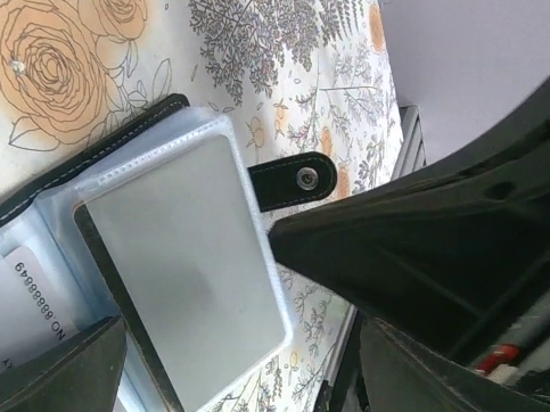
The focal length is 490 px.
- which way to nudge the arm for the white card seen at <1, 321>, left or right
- left
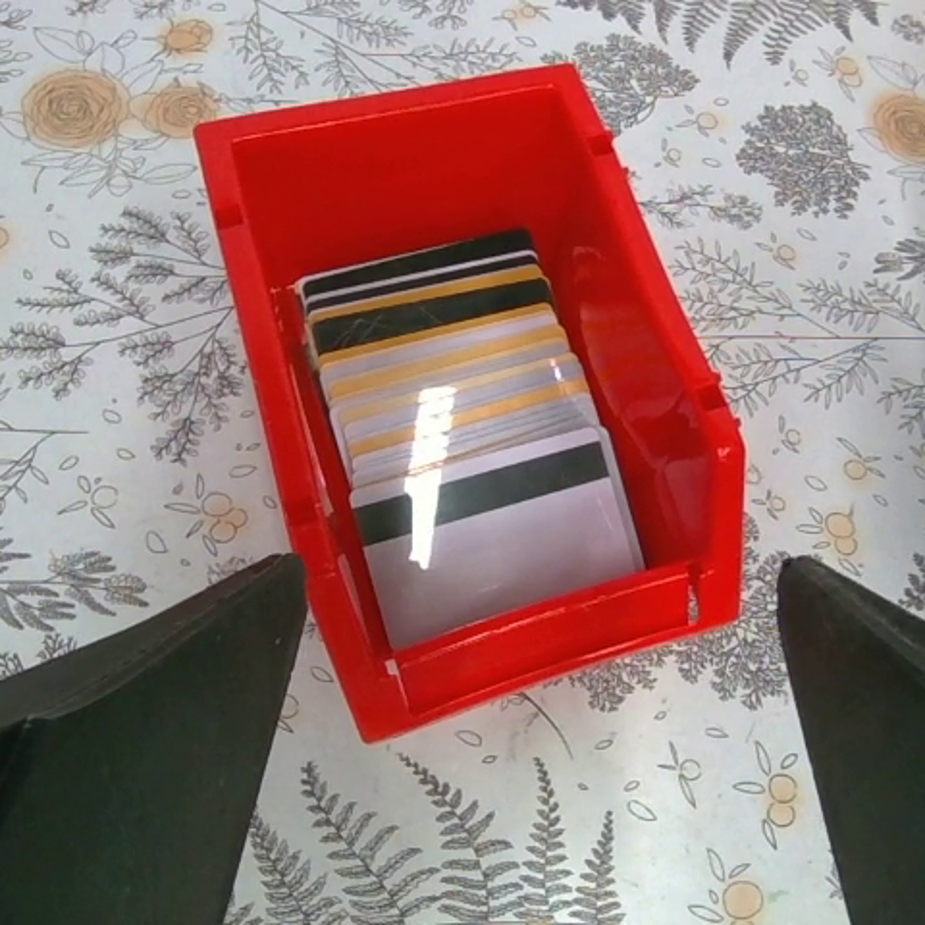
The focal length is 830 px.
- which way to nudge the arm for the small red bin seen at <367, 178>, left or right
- left
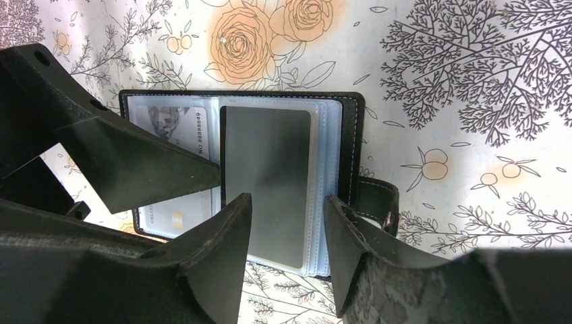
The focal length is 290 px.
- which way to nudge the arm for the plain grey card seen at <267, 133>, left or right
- left
